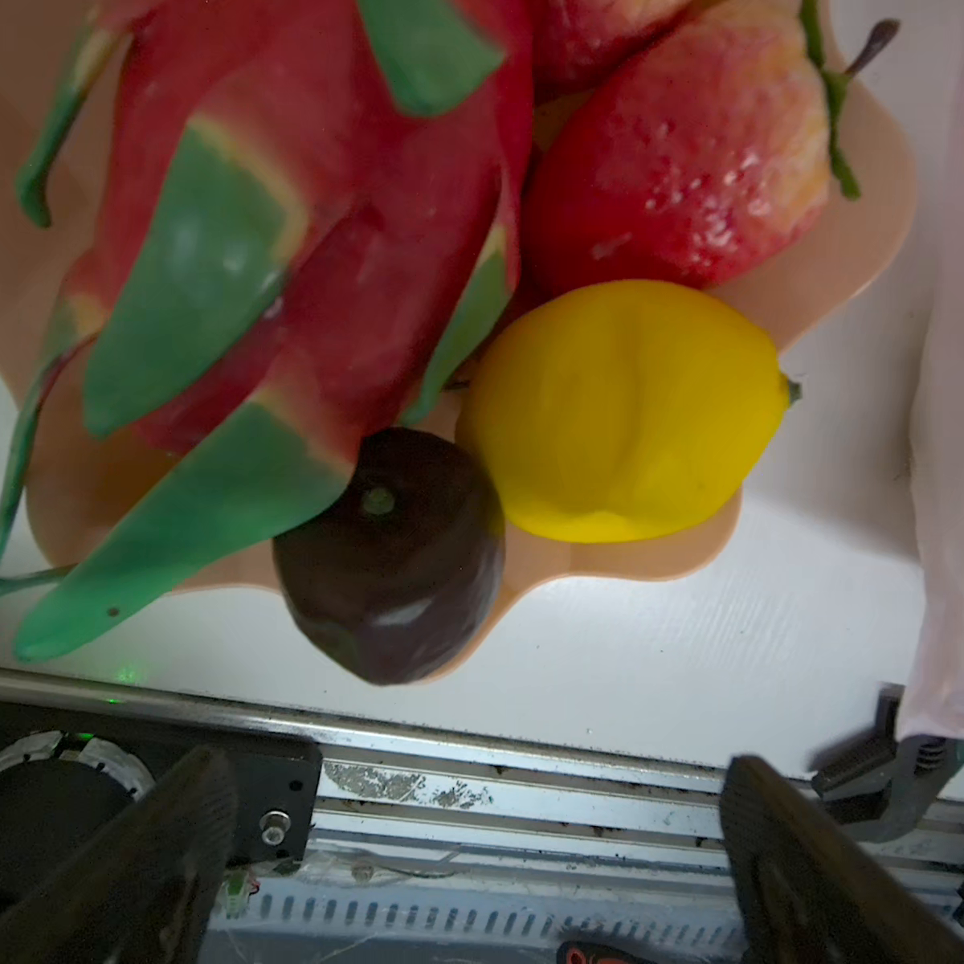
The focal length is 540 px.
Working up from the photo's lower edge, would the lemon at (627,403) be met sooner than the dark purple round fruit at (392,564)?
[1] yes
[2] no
[2]
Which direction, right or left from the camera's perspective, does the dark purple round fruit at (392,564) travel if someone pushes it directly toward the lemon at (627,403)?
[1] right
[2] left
[1]
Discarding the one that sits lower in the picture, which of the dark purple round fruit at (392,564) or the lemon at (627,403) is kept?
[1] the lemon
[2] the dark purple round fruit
[1]
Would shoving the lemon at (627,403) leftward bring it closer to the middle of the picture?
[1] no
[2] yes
[2]
